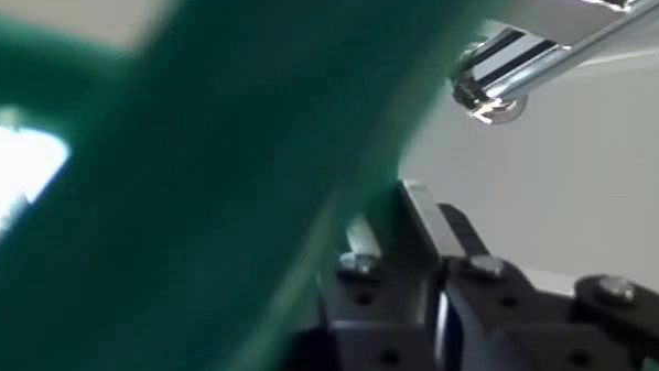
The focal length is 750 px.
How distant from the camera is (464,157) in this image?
6.061ft

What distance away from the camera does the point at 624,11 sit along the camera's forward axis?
0.795ft

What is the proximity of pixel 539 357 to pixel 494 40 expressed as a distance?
206 millimetres

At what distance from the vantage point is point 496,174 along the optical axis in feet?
5.600

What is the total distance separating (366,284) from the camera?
0.410 feet

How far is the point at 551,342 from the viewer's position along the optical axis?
10.5cm

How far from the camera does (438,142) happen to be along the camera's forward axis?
197.4 centimetres

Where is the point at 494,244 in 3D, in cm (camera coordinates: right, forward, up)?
(33.8, 165.7, -12.2)

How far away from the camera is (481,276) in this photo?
12.9 centimetres

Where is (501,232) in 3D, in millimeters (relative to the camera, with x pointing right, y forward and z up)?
(351, 1642, -96)

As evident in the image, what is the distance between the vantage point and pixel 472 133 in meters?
1.841
